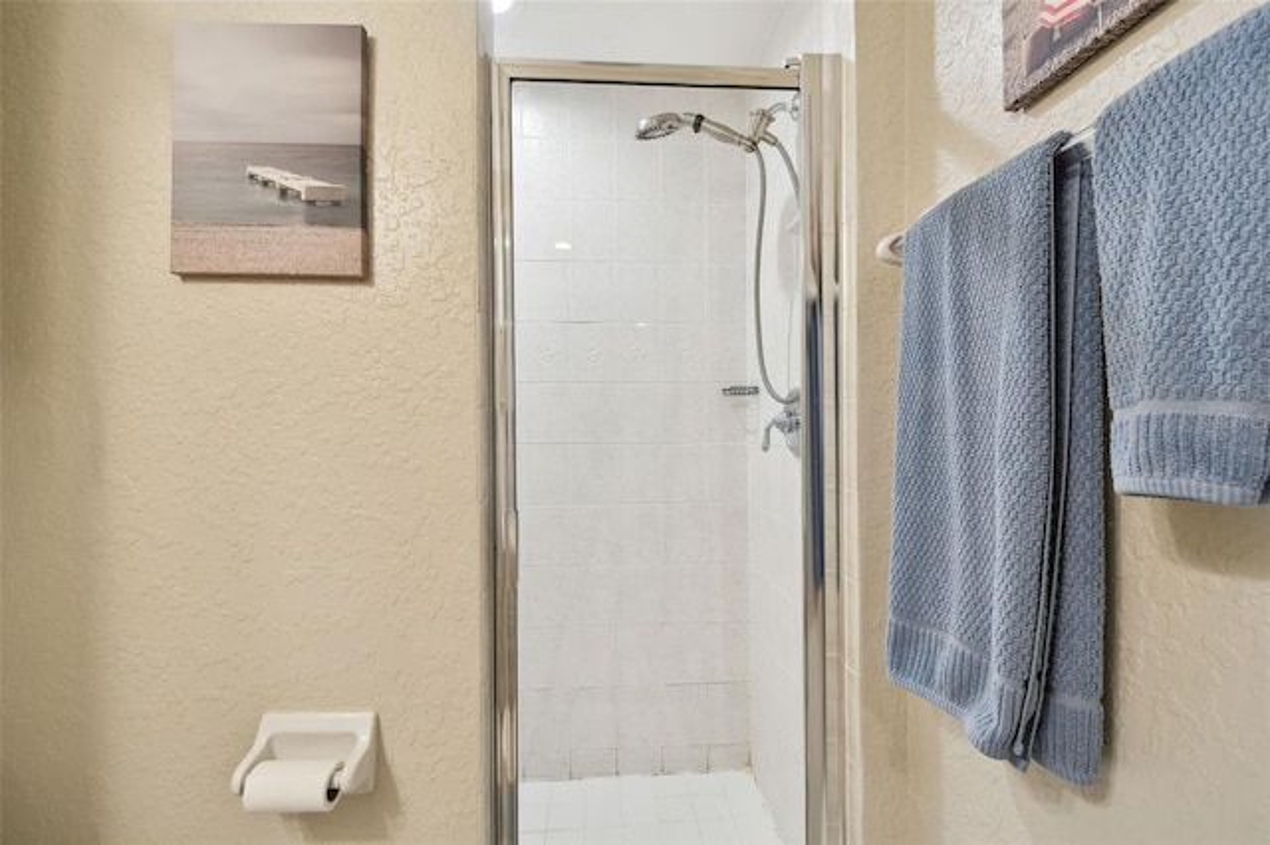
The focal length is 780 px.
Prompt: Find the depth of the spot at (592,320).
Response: Looking through the camera, the spot at (592,320) is about 1724 mm away.

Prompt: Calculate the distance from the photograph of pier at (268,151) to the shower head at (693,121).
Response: The vector from the photograph of pier at (268,151) to the shower head at (693,121) has a length of 704 mm.

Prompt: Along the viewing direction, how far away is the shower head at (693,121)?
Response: The shower head at (693,121) is at a depth of 1403 mm.

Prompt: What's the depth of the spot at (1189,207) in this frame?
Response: In this image, the depth of the spot at (1189,207) is roughly 699 mm.

